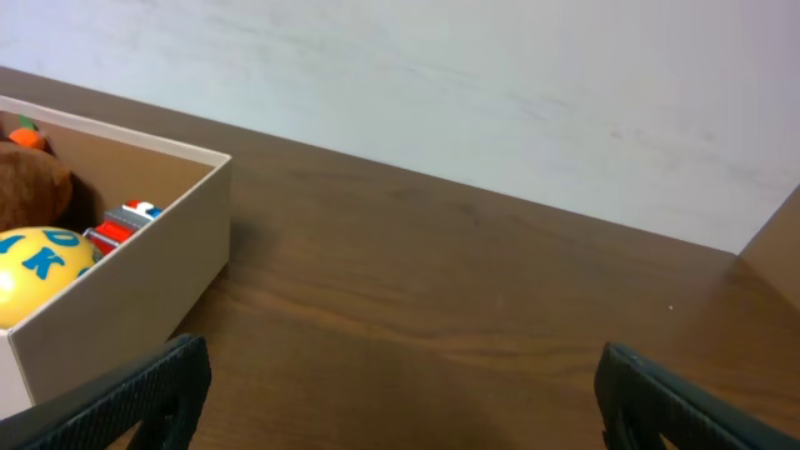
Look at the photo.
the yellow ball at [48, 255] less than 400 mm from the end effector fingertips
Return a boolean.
True
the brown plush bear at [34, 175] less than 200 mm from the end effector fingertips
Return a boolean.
False
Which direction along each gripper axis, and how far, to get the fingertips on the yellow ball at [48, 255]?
167 mm left, 23 mm down, 95 mm forward
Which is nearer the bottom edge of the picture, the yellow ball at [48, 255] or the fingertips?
The fingertips
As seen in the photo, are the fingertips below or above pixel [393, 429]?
Above
